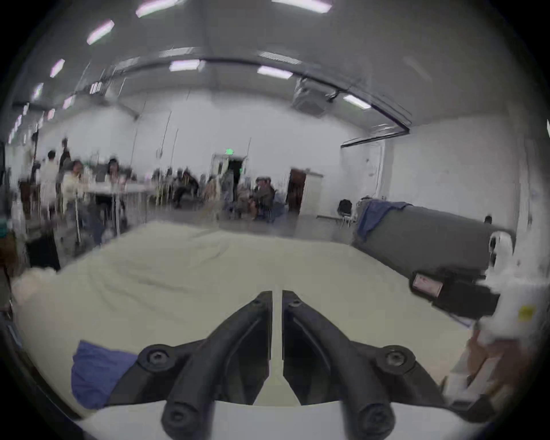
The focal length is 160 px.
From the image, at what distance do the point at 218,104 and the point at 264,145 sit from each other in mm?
2990

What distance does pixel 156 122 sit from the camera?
5.488 m

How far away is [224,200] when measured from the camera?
3.898m

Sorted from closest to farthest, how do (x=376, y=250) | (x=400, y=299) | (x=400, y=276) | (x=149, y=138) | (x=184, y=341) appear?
(x=184, y=341) < (x=400, y=299) < (x=400, y=276) < (x=376, y=250) < (x=149, y=138)

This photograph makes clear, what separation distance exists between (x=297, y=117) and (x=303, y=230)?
5.545m

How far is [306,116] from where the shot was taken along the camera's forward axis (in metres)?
6.733

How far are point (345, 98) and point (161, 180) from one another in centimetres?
749.9

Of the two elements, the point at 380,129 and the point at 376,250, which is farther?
the point at 380,129

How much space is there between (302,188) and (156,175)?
20.773 feet

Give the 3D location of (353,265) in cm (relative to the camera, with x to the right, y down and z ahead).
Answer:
(56.1, 32.6, 105.7)

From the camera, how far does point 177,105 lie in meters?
5.516

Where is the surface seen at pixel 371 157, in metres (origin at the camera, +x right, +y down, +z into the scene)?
(5.107, -3.335, 7.284)

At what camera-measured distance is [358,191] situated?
8013 mm

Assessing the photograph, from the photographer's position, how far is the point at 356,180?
25.808ft

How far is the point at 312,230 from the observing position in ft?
15.475

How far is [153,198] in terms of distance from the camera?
169.55 inches

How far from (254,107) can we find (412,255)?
25.825 ft

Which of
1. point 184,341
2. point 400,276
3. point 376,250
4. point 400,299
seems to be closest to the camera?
point 184,341

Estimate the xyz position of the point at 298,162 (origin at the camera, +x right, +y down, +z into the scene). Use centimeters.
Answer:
(109.2, -267.1, 720.3)

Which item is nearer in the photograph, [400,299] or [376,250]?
[400,299]

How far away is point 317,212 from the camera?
7.888 metres

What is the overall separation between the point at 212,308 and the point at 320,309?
405mm

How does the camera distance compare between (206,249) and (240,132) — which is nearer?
(206,249)
